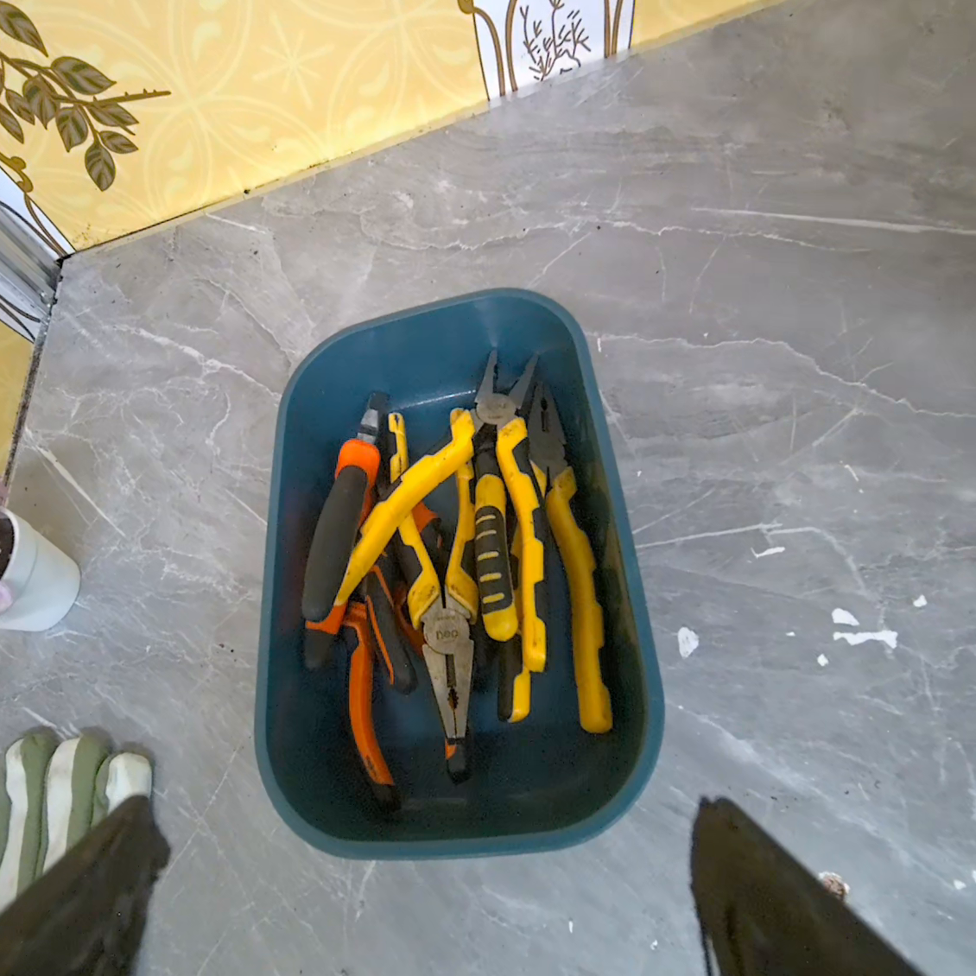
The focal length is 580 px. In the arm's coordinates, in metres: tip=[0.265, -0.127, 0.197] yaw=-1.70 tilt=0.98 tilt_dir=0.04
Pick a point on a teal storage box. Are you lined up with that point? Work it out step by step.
Teal storage box: pixel (557, 782)
Going straight down, the gripper lands at: (508, 830)
Offset right in the image ≈ 0.016 m
Offset up in the image ≈ 0.017 m
Image right, in the arm's axes = (cos(yaw), sin(yaw)) = (cos(-1.70), sin(-1.70)) = (-0.129, -0.992)
Image up, in the arm's axes = (-sin(yaw), cos(yaw)) = (0.992, -0.129)
Move = offset right × image right + offset up × image up = 0.016 × (-0.129, -0.992) + 0.017 × (0.992, -0.129) = (0.015, -0.018) m
New position = tip + move = (0.265, -0.127) + (0.015, -0.018) = (0.280, -0.145) m
Length of the move = √(0.015² + (-0.018)²) = 0.023 m
Lined up (within 0.02 m)? 0.023 ≥ 0.02, so no
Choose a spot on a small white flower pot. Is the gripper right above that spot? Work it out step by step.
Small white flower pot: pixel (44, 577)
Going straight down, the gripper lands at: (508, 830)
Offset right in the image ≈ -0.283 m
Offset up in the image ≈ 0.133 m
Image right, in the arm's axes = (cos(yaw), sin(yaw)) = (cos(-1.70), sin(-1.70)) = (-0.129, -0.992)
Image up, in the arm's axes = (-sin(yaw), cos(yaw)) = (0.992, -0.129)
Move = offset right × image right + offset up × image up = -0.283 × (-0.129, -0.992) + 0.133 × (0.992, -0.129) = (0.168, 0.264) m
New position = tip + move = (0.265, -0.127) + (0.168, 0.264) = (0.433, 0.137) m
Length of the move = √(0.168² + 0.264²) = 0.313 m
Lined up (within 0.02 m)? 0.313 ≥ 0.02, so no
